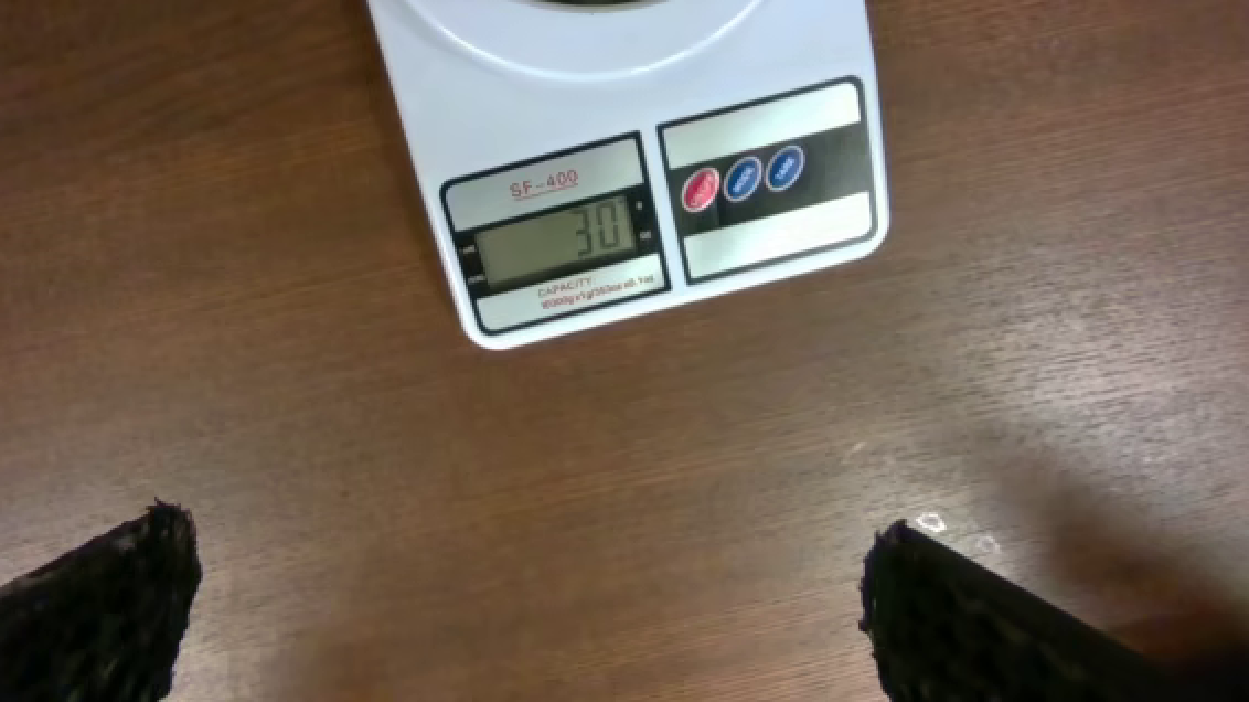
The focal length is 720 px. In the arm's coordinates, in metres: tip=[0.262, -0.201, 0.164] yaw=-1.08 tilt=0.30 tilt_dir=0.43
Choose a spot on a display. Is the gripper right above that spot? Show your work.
Display: pixel (583, 235)
Spot straight below the gripper: (533, 333)
Error right in the image ≈ 0.017 m
Error up in the image ≈ 0.034 m
Image right, in the arm's axes = (cos(yaw), sin(yaw)) = (cos(-1.08), sin(-1.08)) = (0.471, -0.882)
Image up, in the arm's axes = (-sin(yaw), cos(yaw)) = (0.882, 0.471)
Move = error right · image right + error up · image up = 0.017 · (0.471, -0.882) + 0.034 · (0.882, 0.471) = (0.038, 0.001) m
Goal = tip + move = (0.262, -0.201) + (0.038, 0.001) = (0.300, -0.200) m
Distance to move = √(0.038² + 0.001²) = 0.038 m
Lined up (within 0.02 m)? 0.038 ≥ 0.02, so no
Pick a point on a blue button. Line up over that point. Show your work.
Blue button: pixel (786, 168)
Spot straight below the gripper: (533, 333)
Error right in the image ≈ 0.085 m
Error up in the image ≈ 0.057 m
Image right, in the arm's axes = (cos(yaw), sin(yaw)) = (cos(-1.08), sin(-1.08)) = (0.471, -0.882)
Image up, in the arm's axes = (-sin(yaw), cos(yaw)) = (0.882, 0.471)
Move = error right · image right + error up · image up = 0.085 · (0.471, -0.882) + 0.057 · (0.882, 0.471) = (0.090, -0.048) m
Goal = tip + move = (0.262, -0.201) + (0.090, -0.048) = (0.352, -0.249) m
Distance to move = √(0.090² + (-0.048)²) = 0.102 m
Already lined up (within 0.02 m)? 0.102 ≥ 0.02, so no
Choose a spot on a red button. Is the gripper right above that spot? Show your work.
Red button: pixel (702, 186)
Spot straight below the gripper: (533, 333)
Error right in the image ≈ 0.057 m
Error up in the image ≈ 0.051 m
Image right, in the arm's axes = (cos(yaw), sin(yaw)) = (cos(-1.08), sin(-1.08)) = (0.471, -0.882)
Image up, in the arm's axes = (-sin(yaw), cos(yaw)) = (0.882, 0.471)
Move = error right · image right + error up · image up = 0.057 · (0.471, -0.882) + 0.051 · (0.882, 0.471) = (0.072, -0.026) m
Goal = tip + move = (0.262, -0.201) + (0.072, -0.026) = (0.334, -0.227) m
Distance to move = √(0.072² + (-0.026)²) = 0.077 m
Lined up (within 0.02 m)? 0.077 ≥ 0.02, so no
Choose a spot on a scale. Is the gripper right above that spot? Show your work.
Scale: pixel (643, 129)
Spot straight below the gripper: (533, 333)
Error right in the image ≈ 0.036 m
Error up in the image ≈ 0.069 m
Image right, in the arm's axes = (cos(yaw), sin(yaw)) = (cos(-1.08), sin(-1.08)) = (0.471, -0.882)
Image up, in the arm's axes = (-sin(yaw), cos(yaw)) = (0.882, 0.471)
Move = error right · image right + error up · image up = 0.036 · (0.471, -0.882) + 0.069 · (0.882, 0.471) = (0.078, 0.001) m
Goal = tip + move = (0.262, -0.201) + (0.078, 0.001) = (0.340, -0.200) m
Distance to move = √(0.078² + 0.001²) = 0.078 m
Lined up (within 0.02 m)? 0.078 ≥ 0.02, so no
